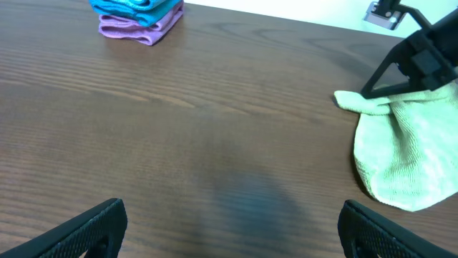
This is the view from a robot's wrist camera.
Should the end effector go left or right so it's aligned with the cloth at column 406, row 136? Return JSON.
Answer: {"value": "right"}
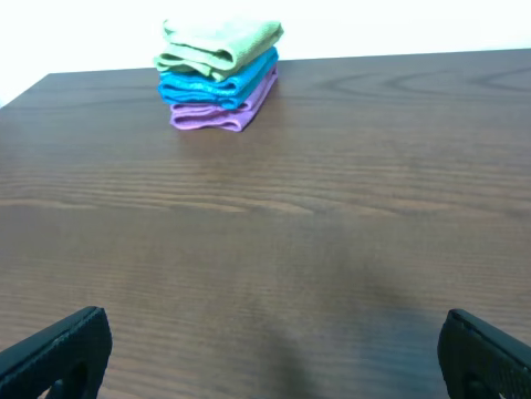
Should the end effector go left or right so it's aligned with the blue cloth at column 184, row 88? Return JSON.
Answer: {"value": "left"}
